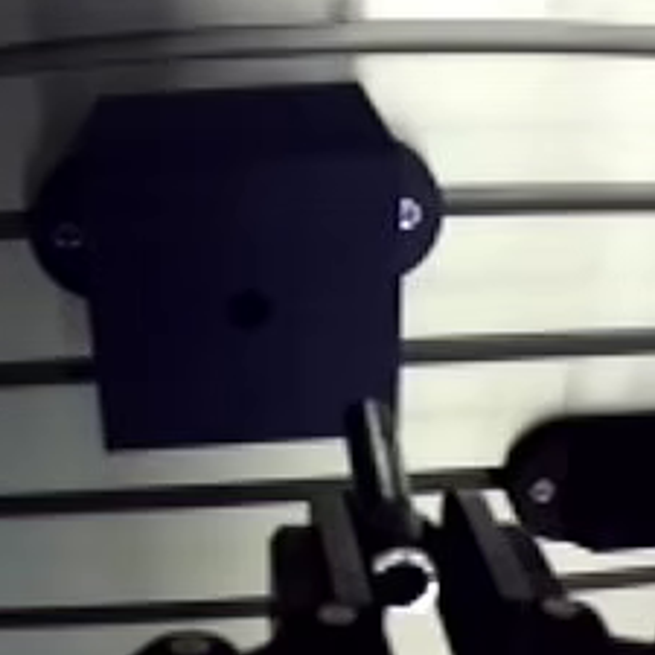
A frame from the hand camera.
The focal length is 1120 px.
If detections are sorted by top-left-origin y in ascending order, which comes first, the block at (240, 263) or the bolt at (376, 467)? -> the block
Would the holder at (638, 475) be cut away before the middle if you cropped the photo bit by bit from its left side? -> no
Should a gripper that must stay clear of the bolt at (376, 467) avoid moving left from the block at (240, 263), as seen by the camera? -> no
